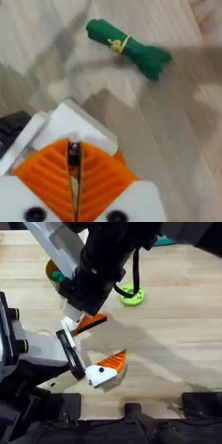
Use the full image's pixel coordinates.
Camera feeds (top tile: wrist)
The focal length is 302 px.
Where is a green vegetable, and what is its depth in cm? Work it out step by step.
Pixel: (127, 44)
Edges: (91, 20), (162, 68)
Size in pixels = √((162 − 91)² + (68 − 20)²) = 86 px
Physical size ≈ 9.6 cm
Depth = focal length × physical size ÷ size in pixels = 302 × 9.6 ÷ 86 = 33.7 cm
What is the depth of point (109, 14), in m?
0.354
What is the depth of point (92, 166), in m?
0.175
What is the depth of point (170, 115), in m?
0.364
